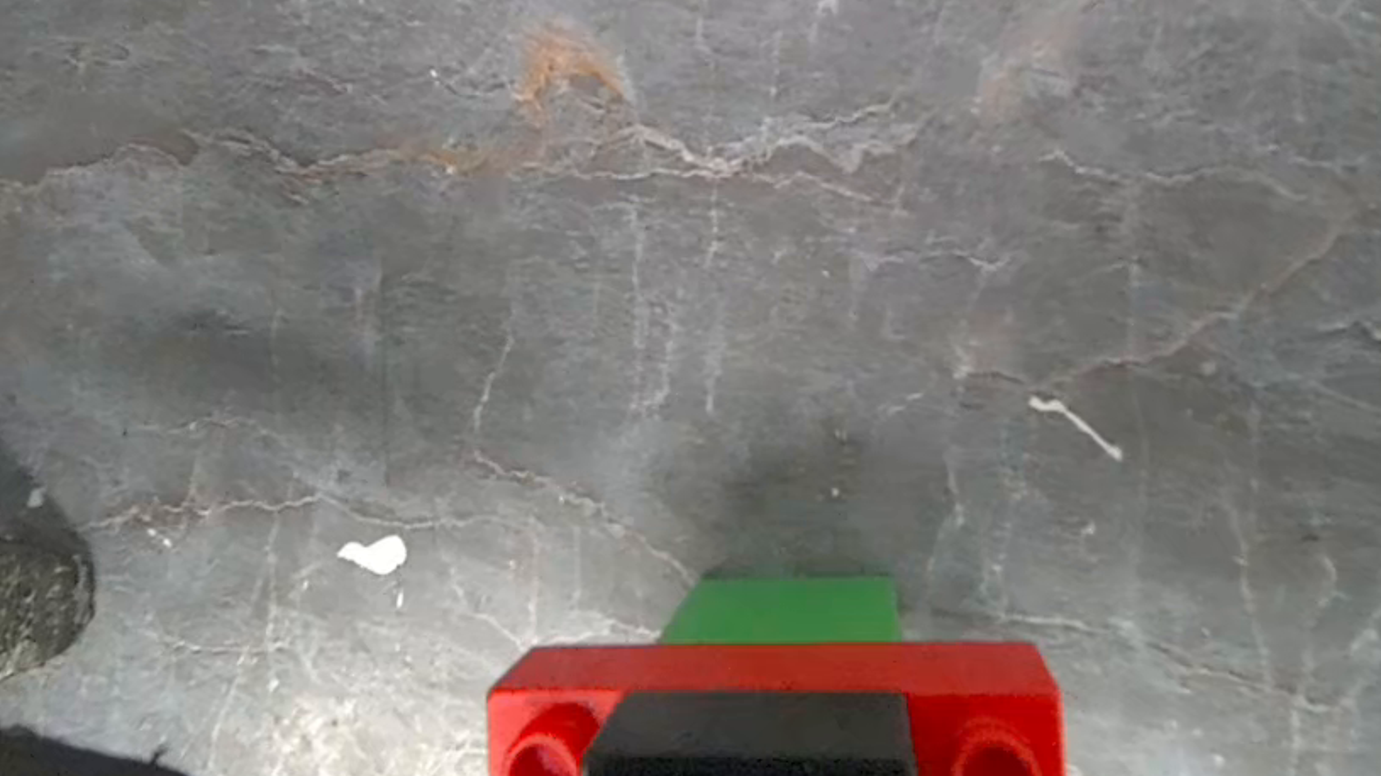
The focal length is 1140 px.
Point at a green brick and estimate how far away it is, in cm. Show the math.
Pixel: (731, 604)
Endpoints: (678, 610), (897, 610)
Size in the image = 897 − 678 = 219 px
Physical size ≈ 3.1 cm
Depth = focal length × physical size / size in the image = 1140 × 3.1 / 219 = 16.1 cm
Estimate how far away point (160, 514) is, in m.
0.199
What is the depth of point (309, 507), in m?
0.195
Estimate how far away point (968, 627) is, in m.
0.177
